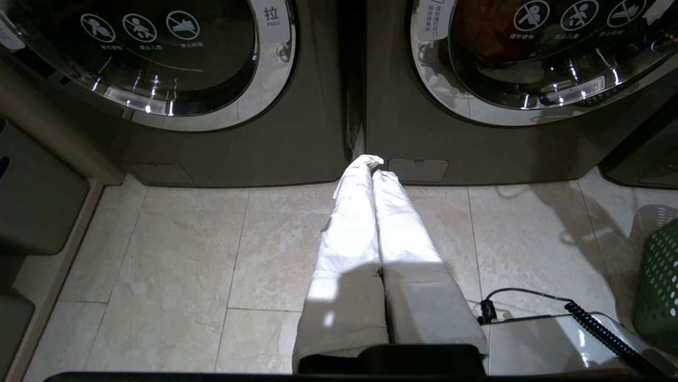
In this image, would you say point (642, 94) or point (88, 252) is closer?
point (642, 94)

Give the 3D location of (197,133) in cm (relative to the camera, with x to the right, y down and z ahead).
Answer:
(-34.4, -15.1, 84.7)

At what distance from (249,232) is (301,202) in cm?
17.9

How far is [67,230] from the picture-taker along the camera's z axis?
39.75 inches

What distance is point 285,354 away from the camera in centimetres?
88.1

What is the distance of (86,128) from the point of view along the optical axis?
2.787 feet

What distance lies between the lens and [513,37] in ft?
1.997

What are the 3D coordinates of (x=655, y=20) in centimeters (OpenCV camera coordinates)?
(53.7, -29.5, 58.1)

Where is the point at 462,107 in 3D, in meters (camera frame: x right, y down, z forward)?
(0.267, -0.186, 0.739)

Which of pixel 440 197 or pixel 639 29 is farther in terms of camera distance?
pixel 440 197

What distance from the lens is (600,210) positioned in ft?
3.290

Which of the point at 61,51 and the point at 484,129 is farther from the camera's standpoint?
the point at 484,129

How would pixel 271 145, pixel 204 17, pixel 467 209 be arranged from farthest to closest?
1. pixel 467 209
2. pixel 271 145
3. pixel 204 17

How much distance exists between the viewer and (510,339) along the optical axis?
2.078 ft

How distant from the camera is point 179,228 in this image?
1.065m

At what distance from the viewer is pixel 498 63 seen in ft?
2.173

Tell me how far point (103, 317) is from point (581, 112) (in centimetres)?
130.3

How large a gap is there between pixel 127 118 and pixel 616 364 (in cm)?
109.5

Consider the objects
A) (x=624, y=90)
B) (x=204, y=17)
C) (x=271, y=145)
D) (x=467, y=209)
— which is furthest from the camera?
(x=467, y=209)

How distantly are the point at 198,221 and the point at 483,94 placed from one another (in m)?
0.866

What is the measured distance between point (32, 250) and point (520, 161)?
4.496 ft

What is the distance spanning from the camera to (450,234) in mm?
1002

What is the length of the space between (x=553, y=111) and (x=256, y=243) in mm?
829
